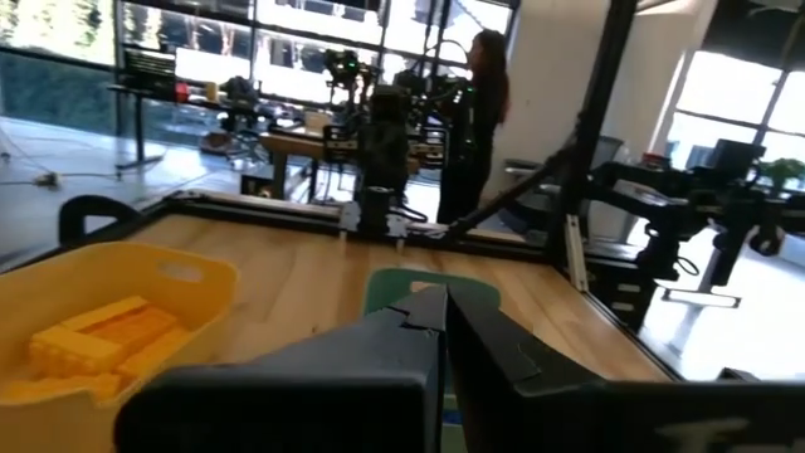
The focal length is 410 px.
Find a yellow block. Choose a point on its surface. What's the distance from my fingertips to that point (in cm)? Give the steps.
Where the fingertips would meet: pixel (444, 301), depth ~ 11.0 cm
Yellow block: pixel (68, 354), depth ~ 30.5 cm
Forward = object depth - fingertip depth = 30.5 - 11.0 = 19.5 cm
Right of the fingertips ~ -26.6 cm
Down from the fingertips ~ 7.4 cm
Distance = sqrt(forward**2 + right**2 + down**2) = sqrt(19.5**2 + (-26.6)**2 + 7.4**2) = 33.8 cm
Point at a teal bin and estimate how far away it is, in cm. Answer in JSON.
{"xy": [393, 282], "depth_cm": 44.7}
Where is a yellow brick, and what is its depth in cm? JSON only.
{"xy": [88, 320], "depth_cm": 33.8}
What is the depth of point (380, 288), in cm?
43.6
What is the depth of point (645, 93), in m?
3.804
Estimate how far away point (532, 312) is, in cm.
59.2
